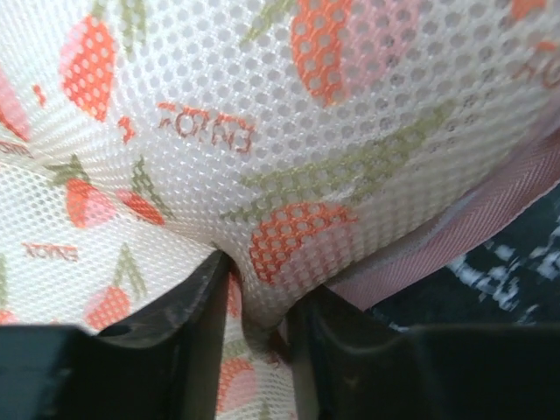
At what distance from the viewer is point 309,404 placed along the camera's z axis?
0.259ft

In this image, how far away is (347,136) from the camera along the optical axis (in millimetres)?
86

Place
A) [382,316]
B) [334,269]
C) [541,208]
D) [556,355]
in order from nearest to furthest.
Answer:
[556,355], [334,269], [541,208], [382,316]

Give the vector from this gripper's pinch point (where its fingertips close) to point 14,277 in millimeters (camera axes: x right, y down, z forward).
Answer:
(-102, 8, 3)

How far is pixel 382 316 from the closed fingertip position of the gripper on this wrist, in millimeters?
59

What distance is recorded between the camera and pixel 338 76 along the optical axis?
0.268ft

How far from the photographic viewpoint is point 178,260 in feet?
0.45

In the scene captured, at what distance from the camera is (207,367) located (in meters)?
0.10

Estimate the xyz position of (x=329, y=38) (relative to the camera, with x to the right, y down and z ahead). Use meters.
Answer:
(0.010, -0.036, 0.079)

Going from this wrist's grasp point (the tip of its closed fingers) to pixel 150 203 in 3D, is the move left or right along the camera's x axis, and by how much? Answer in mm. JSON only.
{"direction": "left", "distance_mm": 31}

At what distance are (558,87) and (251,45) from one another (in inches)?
2.46

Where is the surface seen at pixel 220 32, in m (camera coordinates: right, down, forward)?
(-0.014, -0.040, 0.085)

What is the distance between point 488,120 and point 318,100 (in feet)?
0.12

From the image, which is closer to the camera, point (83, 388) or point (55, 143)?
point (83, 388)

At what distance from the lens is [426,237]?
5.09 inches

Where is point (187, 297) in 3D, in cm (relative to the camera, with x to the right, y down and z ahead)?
(-2.3, 2.2, 9.4)

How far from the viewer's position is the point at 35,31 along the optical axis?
4.12 inches

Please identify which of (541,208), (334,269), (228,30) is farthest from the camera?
(541,208)

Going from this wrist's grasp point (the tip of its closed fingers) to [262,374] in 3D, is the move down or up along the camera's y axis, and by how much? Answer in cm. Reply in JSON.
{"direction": "down", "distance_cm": 3.9}

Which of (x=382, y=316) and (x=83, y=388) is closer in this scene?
(x=83, y=388)

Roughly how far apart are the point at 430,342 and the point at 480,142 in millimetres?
64

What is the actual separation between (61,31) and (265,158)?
6.8 cm

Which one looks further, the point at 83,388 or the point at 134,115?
the point at 134,115

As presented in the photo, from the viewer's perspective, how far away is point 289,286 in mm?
109

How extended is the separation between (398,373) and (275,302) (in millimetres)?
78

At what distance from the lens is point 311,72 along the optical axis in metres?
0.08
